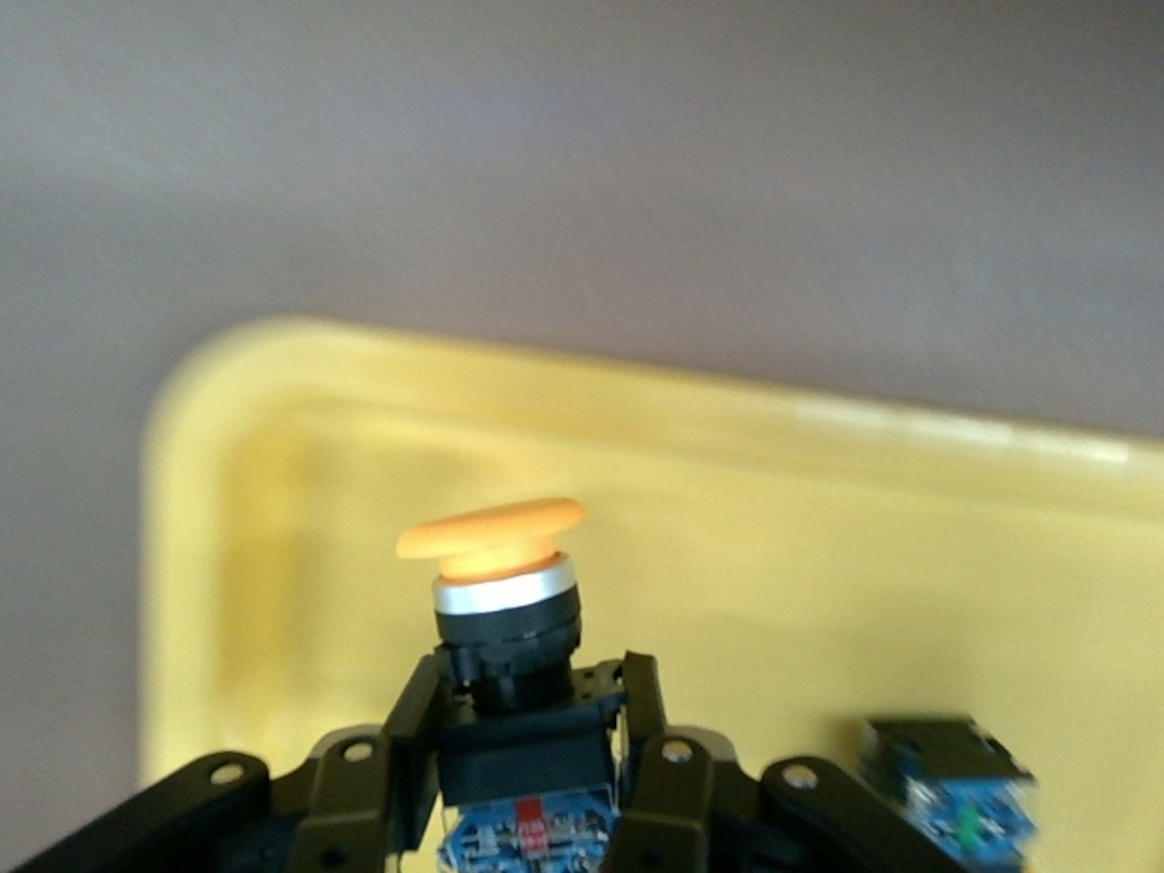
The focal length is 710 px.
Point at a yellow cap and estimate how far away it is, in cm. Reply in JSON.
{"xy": [499, 541], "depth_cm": 14.2}
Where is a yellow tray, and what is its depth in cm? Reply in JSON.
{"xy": [822, 562], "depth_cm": 19.8}
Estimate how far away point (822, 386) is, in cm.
18.7
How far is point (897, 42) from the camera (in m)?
0.170
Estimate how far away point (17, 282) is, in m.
0.171
